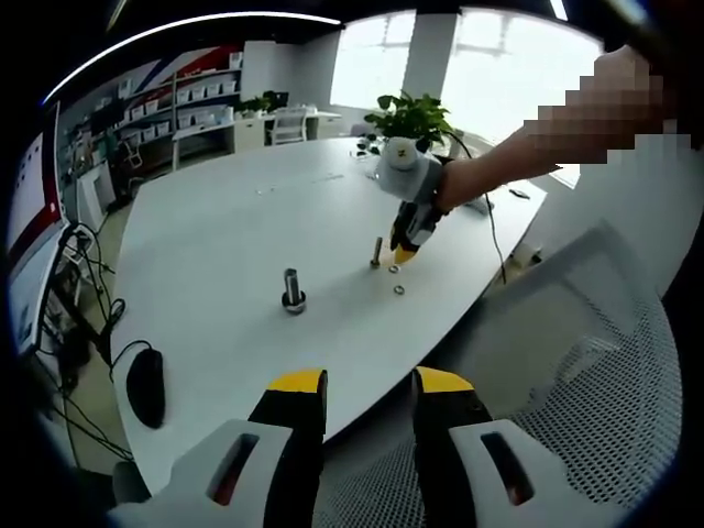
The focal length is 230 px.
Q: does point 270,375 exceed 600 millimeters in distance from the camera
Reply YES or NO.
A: NO
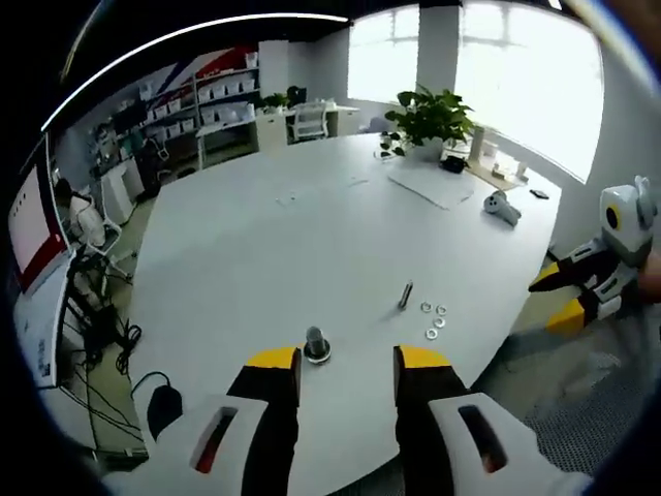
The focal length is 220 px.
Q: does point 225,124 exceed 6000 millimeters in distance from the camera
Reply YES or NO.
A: NO
